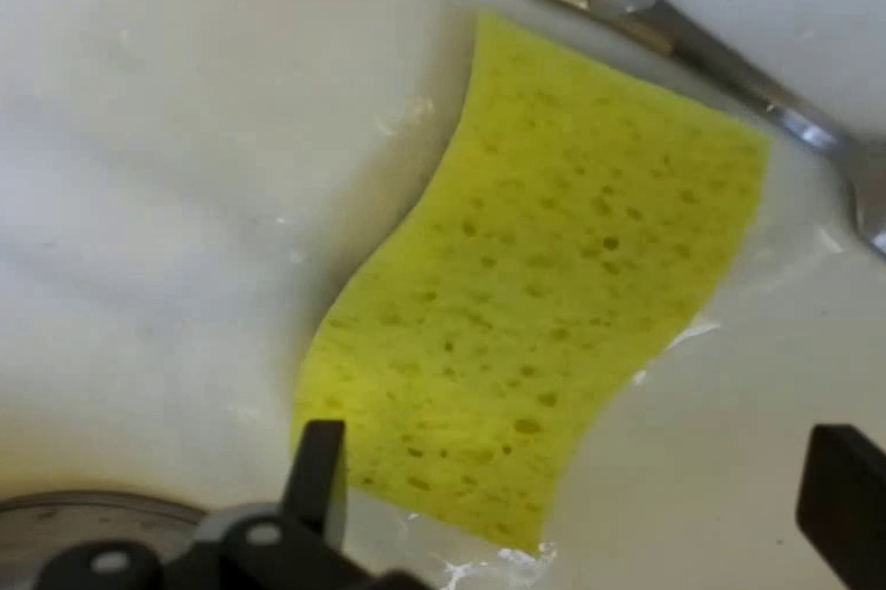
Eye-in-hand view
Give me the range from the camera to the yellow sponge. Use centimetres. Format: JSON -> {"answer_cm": 19.9}
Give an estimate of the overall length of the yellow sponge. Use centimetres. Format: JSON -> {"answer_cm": 11.5}
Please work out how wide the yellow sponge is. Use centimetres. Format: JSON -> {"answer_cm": 6.7}
